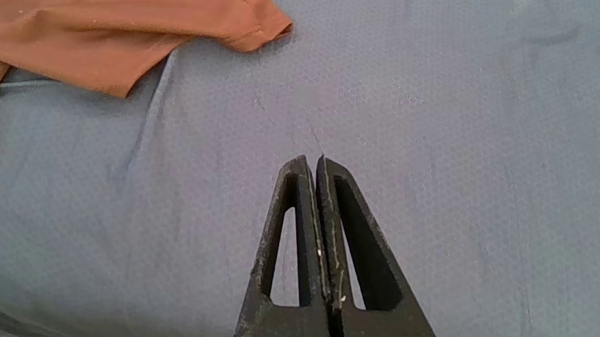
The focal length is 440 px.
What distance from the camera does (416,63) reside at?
17.41 inches

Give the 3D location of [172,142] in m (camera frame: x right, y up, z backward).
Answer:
(-0.115, 0.023, -0.389)

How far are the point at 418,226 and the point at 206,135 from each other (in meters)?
0.20

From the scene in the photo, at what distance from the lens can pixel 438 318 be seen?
0.34 meters

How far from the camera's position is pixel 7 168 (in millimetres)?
378

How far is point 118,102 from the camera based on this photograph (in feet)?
1.33

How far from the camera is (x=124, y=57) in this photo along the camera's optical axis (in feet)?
1.34

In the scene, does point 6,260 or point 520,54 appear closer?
point 6,260

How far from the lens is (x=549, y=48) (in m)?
0.46

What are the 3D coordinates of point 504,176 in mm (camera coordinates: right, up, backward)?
(178, -7, -393)

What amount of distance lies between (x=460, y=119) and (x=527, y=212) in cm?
10.0

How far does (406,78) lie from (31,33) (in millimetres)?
360

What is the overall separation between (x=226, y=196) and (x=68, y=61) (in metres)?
0.20

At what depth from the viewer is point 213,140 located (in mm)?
392

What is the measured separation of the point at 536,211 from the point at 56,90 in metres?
0.45

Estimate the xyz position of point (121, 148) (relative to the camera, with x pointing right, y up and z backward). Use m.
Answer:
(-0.161, 0.018, -0.386)

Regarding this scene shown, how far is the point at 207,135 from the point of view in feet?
1.29

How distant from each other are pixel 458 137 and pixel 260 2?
0.738 ft

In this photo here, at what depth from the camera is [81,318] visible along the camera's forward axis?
356mm
